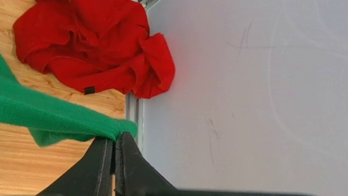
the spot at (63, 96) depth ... 19.2 inches
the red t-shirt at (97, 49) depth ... 19.5 inches
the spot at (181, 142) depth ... 21.1 inches
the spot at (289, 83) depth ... 16.5 inches
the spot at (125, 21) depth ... 21.3 inches
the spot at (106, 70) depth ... 20.6 inches
